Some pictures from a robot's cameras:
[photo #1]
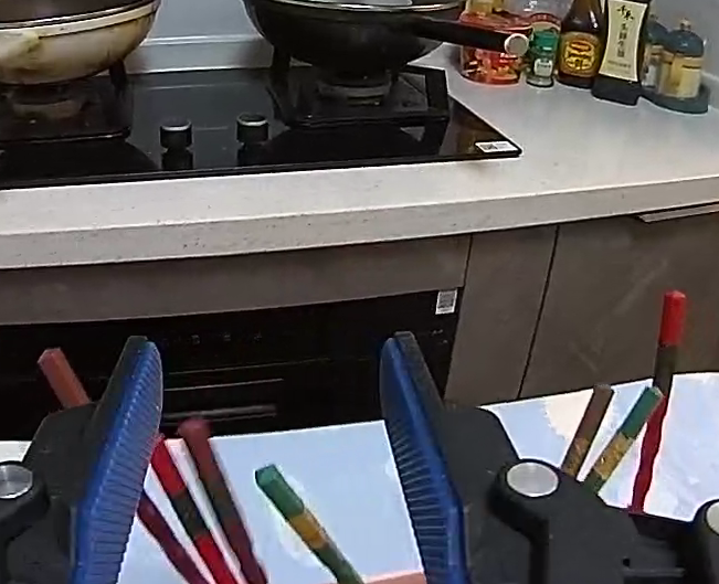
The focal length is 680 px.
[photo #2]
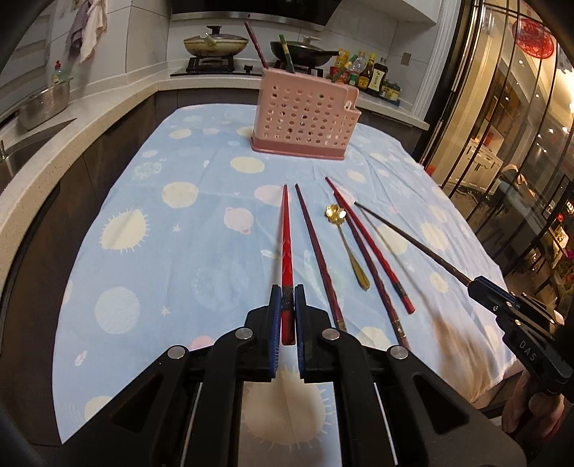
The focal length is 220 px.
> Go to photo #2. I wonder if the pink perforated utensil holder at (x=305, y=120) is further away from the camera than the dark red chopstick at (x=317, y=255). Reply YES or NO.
YES
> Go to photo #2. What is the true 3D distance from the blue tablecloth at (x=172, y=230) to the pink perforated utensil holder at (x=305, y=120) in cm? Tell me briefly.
About 26.9 cm apart.
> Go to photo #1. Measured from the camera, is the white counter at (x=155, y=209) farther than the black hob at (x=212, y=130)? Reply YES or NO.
NO
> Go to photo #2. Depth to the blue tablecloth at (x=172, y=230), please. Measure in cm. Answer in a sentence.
It's roughly 21.4 cm from the lens.
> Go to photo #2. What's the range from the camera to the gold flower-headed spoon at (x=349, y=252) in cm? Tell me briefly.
24.4 cm from the camera.
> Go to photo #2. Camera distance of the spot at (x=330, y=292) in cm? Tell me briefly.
Maybe 20.0 cm.
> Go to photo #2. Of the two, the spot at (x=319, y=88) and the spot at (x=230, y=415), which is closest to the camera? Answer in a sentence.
The spot at (x=230, y=415) is closest.
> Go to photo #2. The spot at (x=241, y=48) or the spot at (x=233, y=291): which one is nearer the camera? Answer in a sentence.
The closer one is the spot at (x=233, y=291).
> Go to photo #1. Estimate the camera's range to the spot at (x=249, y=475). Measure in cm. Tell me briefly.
44.9 cm.
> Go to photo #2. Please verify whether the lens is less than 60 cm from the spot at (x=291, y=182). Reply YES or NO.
YES
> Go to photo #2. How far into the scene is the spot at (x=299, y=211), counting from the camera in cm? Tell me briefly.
Depth: 27.5 cm.
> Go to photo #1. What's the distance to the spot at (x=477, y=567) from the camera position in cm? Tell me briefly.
Maybe 7.5 cm.
